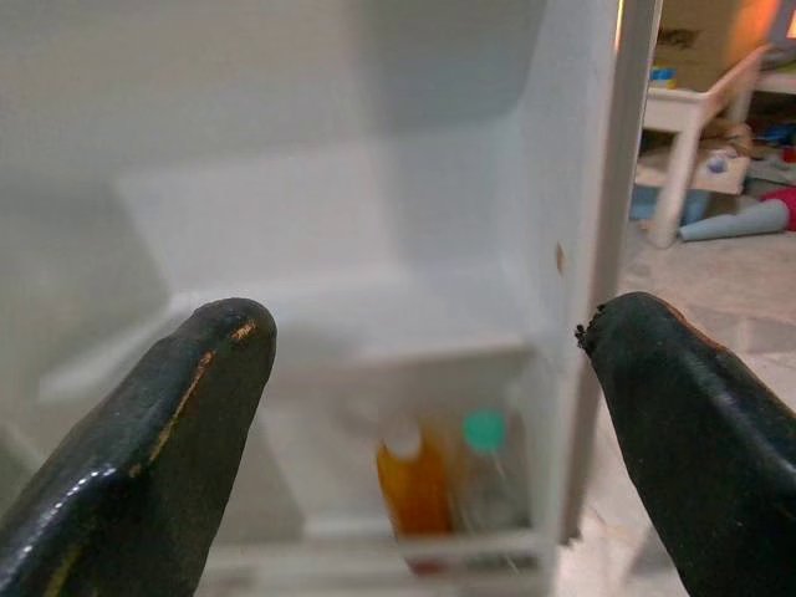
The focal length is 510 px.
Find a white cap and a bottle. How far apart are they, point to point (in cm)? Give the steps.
White cap: at (402, 438), depth ≈ 37.4 cm
Bottle: at (411, 460), depth ≈ 38.2 cm
Difference across the image ≈ 2.1 cm
Depth difference = 38.2 − 37.4 = 0.8 cm
Total distance = √(difference across the image² + depth difference²) = √(2.1² + 0.8²) = 2.2 cm
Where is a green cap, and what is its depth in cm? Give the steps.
Location: (485, 425)
Opposite edges: (464, 431), (505, 431)
Size in the image = 505 − 464 = 41 px
True size ≈ 2.8 cm
Depth = focal length × true size / size in the image = 510 × 2.8 / 41 = 34.8 cm
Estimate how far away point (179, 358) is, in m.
0.072
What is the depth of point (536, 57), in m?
0.200
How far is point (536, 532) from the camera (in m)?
0.365
